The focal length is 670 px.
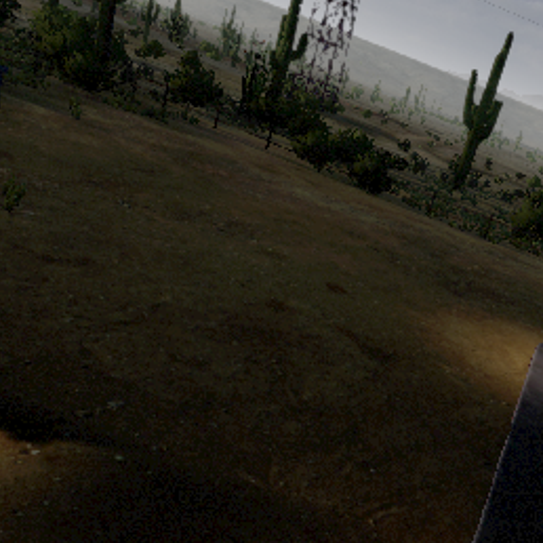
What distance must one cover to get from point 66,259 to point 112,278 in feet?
2.33

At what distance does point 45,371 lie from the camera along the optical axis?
6943 mm

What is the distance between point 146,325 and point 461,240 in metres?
16.0

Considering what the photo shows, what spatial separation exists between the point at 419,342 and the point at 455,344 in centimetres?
83

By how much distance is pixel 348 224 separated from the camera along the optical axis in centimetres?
1821

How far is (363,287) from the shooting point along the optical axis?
12.8 metres

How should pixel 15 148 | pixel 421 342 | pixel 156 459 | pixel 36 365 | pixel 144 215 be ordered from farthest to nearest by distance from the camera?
pixel 15 148 > pixel 144 215 > pixel 421 342 > pixel 36 365 > pixel 156 459

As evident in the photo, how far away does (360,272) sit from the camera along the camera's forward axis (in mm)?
13715

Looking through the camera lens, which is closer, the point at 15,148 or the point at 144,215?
the point at 144,215

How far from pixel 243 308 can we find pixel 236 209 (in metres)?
6.35

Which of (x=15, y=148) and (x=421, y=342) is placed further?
(x=15, y=148)

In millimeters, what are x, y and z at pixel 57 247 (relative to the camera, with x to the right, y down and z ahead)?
(-2878, -233, 10548)

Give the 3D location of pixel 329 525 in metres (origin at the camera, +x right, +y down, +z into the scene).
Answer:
(0.47, 2.12, 5.39)

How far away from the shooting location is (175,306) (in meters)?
9.48

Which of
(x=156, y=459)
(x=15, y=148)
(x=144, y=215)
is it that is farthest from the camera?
(x=15, y=148)

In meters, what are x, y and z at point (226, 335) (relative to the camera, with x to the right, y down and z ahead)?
(-0.52, 0.87, 8.93)

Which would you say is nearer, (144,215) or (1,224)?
(1,224)

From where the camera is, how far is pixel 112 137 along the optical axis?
20550 millimetres

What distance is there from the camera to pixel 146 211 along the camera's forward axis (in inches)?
542

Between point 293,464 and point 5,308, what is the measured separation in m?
3.76

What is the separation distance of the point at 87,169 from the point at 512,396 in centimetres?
1042

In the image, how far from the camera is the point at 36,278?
9201 mm

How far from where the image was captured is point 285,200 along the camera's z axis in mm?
18957
